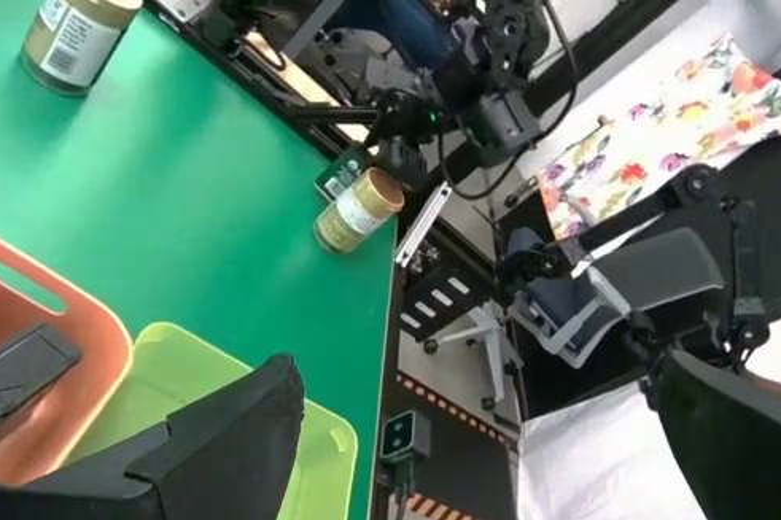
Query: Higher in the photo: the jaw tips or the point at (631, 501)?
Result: the jaw tips
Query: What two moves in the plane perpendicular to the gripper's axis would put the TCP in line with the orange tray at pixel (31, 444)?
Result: left by 25.0 centimeters; down by 13.4 centimeters
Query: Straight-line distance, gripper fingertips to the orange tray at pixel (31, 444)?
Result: about 32.4 centimeters
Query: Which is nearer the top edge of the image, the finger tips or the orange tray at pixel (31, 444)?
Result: the finger tips
